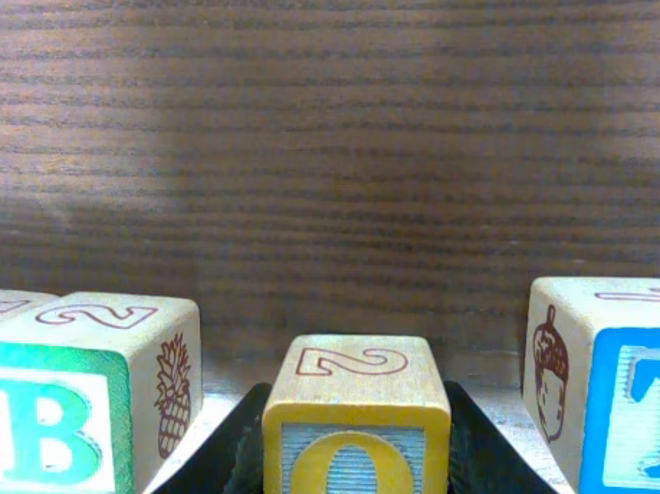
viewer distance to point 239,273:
10.2 centimetres
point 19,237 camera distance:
10.6 centimetres
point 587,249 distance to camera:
9.3 centimetres
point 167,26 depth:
9.5 centimetres
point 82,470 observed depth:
7.9 centimetres
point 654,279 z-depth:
9.1 centimetres
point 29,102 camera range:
10.1 centimetres
